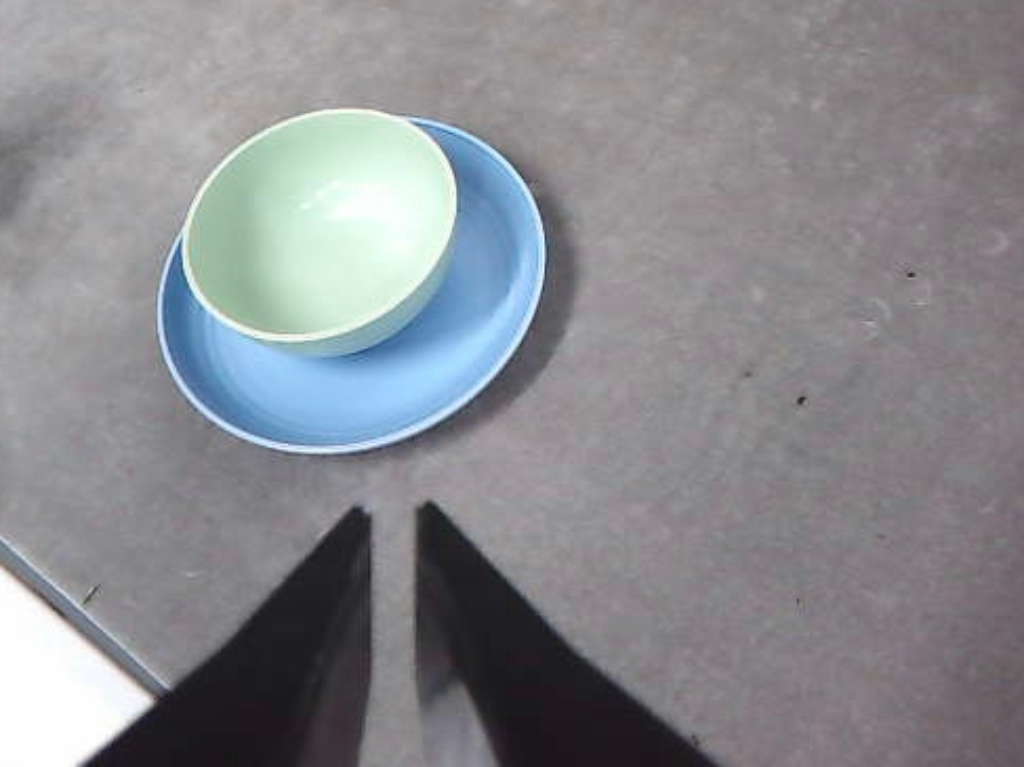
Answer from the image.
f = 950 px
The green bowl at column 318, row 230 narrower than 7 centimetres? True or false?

False.

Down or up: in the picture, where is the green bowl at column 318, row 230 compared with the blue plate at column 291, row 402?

Up.

